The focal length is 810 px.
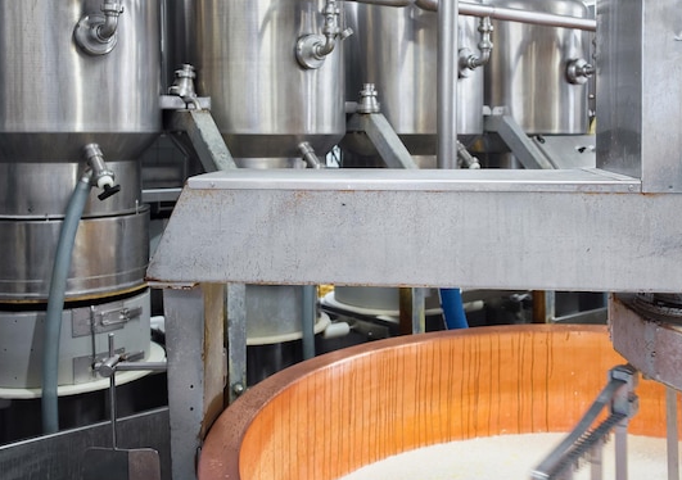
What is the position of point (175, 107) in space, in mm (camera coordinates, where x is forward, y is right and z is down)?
(2059, -420, -337)

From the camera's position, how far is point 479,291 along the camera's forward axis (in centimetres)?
285

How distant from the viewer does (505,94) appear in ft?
10.1

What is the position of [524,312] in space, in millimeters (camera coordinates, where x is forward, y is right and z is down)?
(3106, 711, 281)

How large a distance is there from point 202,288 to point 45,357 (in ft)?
3.20

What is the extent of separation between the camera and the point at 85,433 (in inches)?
69.9

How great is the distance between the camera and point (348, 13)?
2.64m

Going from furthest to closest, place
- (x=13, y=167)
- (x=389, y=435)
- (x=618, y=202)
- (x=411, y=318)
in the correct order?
(x=411, y=318) > (x=13, y=167) > (x=389, y=435) > (x=618, y=202)

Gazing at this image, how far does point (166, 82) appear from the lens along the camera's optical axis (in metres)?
2.22

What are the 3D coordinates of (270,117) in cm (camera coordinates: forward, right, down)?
(217, -19, -33)

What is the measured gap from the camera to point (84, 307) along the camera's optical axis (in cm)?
191

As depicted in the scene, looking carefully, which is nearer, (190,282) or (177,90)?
(190,282)

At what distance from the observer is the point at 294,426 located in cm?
128

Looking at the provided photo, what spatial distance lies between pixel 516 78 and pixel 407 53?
0.66 metres

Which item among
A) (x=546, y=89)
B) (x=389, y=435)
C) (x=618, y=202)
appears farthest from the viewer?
(x=546, y=89)

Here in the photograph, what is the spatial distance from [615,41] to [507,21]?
2.16 m

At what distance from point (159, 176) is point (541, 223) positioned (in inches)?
88.9

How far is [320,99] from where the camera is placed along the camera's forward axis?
2263 millimetres

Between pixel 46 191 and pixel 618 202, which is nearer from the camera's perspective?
pixel 618 202

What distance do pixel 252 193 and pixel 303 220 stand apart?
0.20 ft

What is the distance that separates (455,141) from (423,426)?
87 centimetres

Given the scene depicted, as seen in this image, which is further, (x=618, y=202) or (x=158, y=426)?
(x=158, y=426)

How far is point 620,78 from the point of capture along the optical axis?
79 centimetres
